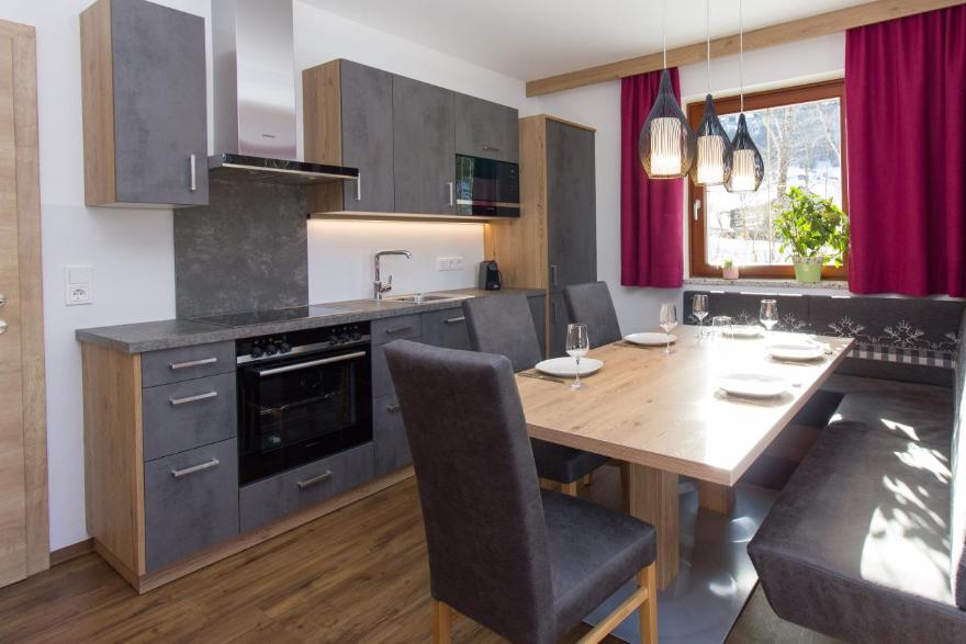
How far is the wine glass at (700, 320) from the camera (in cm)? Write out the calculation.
Edges: (698, 292), (700, 343)
Physical size ≈ 23.2 cm
Size in pixels = √((700 - 698)² + (343 - 292)²) = 51 px
Focal length ≈ 570 px
Distance from the camera = focal length × physical size / size in pixels = 570 × 23.2 / 51 = 259.3 cm
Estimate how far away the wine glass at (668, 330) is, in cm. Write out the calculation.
Edges: (666, 302), (670, 353)
Physical size ≈ 21.7 cm
Size in pixels = √((670 - 666)² + (353 - 302)²) = 51 px
Distance from the camera = focal length × physical size / size in pixels = 570 × 21.7 / 51 = 242.5 cm
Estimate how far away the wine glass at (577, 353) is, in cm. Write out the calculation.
Edges: (577, 323), (577, 389)
Physical size ≈ 20.4 cm
Size in pixels = 389 - 323 = 66 px
Distance from the camera = focal length × physical size / size in pixels = 570 × 20.4 / 66 = 176.2 cm
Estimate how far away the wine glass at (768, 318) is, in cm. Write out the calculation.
Edges: (768, 298), (768, 334)
Physical size ≈ 15.9 cm
Size in pixels = 334 - 298 = 36 px
Distance from the camera = focal length × physical size / size in pixels = 570 × 15.9 / 36 = 251.8 cm
